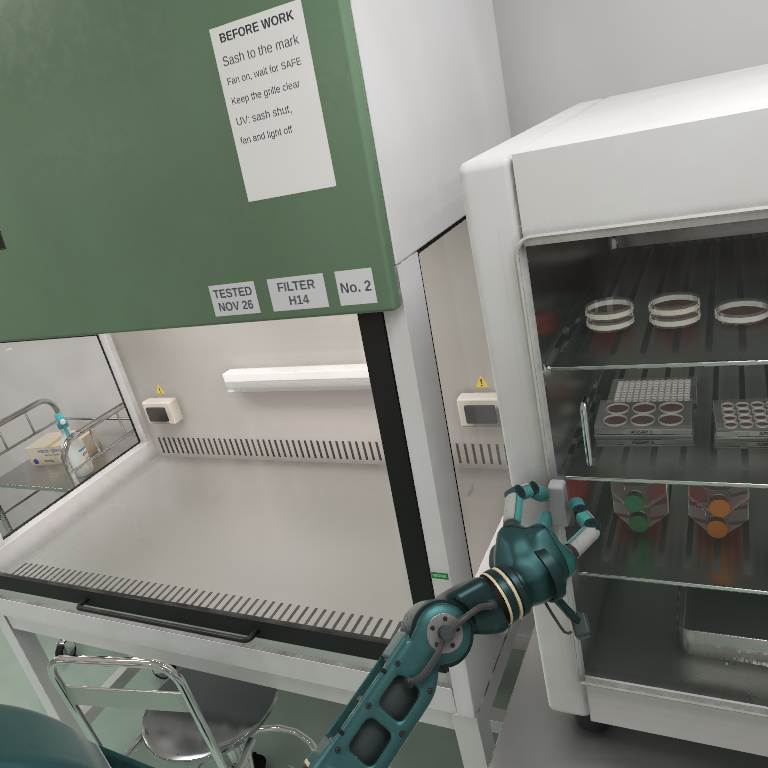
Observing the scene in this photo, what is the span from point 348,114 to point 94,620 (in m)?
1.344

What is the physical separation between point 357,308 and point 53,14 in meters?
0.647

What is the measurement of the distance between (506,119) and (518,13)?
25.2 cm

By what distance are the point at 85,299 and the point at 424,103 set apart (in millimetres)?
679

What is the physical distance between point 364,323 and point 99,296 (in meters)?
0.507

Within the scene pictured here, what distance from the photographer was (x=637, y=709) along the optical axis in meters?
0.977

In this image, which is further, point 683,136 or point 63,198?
point 63,198

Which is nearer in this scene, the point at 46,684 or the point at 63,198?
the point at 63,198

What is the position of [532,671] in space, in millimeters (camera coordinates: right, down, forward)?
(263, 509, 1197)

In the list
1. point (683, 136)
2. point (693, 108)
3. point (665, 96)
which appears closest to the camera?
point (683, 136)

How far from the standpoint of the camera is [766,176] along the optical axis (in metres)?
0.631

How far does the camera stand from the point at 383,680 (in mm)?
651

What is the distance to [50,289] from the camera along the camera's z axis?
1238mm

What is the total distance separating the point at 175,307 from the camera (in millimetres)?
1121

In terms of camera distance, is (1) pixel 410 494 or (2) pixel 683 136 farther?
(1) pixel 410 494

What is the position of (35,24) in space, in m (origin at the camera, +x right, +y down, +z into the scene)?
(-0.538, -0.555, 1.044)

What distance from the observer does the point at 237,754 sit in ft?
5.460

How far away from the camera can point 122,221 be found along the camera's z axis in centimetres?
110.6

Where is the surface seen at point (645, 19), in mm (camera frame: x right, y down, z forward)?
(536, -747, 1387)

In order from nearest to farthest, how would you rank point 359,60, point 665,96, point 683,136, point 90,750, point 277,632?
1. point 90,750
2. point 683,136
3. point 359,60
4. point 665,96
5. point 277,632

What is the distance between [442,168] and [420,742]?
165.3cm

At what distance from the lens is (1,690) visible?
259.1 cm

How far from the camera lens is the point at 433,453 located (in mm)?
1055
